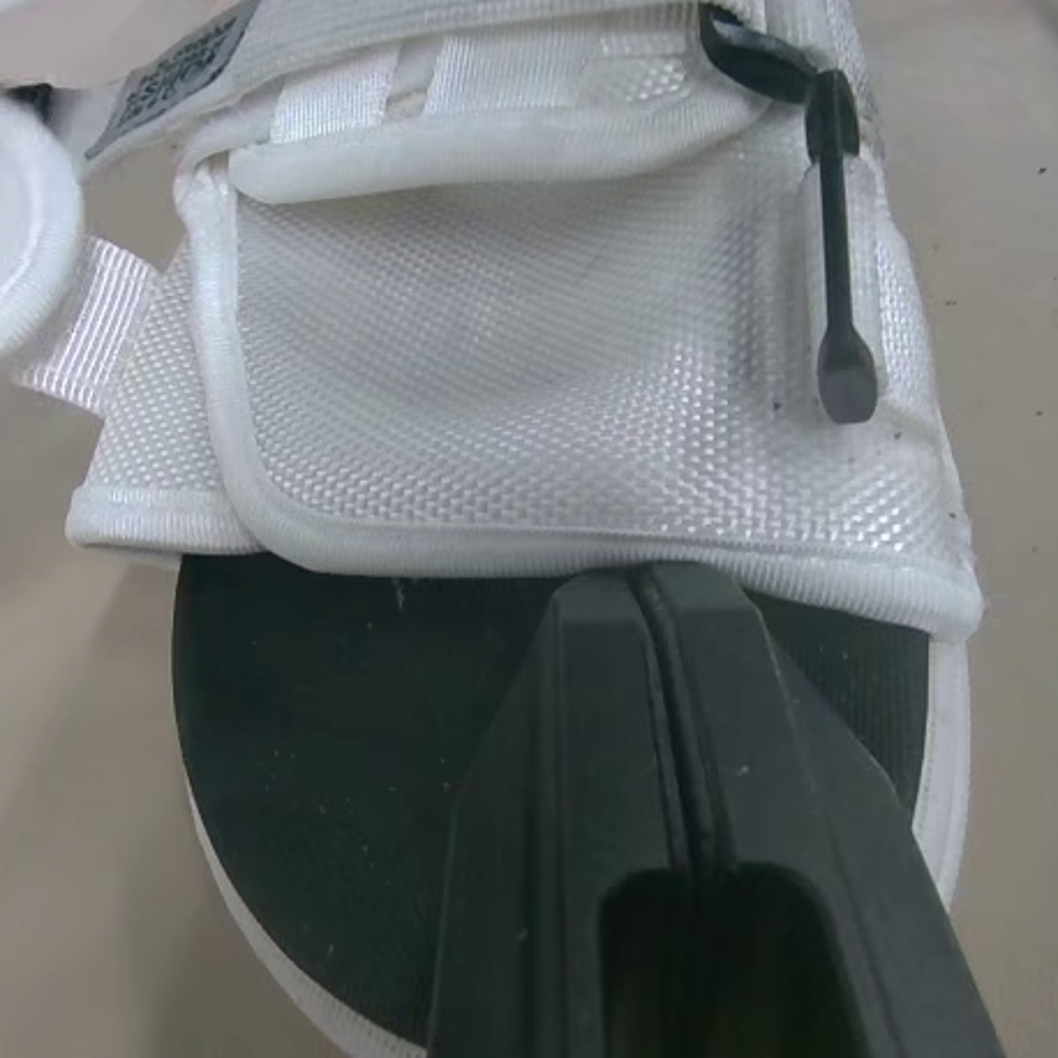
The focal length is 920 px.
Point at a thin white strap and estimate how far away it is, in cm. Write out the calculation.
Position in the image: (86, 340)
Edge pixels: (57, 398), (122, 250)
Apparent size = √((122 - 57)² + (398 - 250)²) = 162 px
True size ≈ 2.0 cm
Depth = focal length × true size / apparent size = 920 × 2.0 / 162 = 11.4 cm
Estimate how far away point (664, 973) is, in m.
0.059
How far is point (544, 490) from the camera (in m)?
0.088
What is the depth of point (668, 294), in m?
0.090
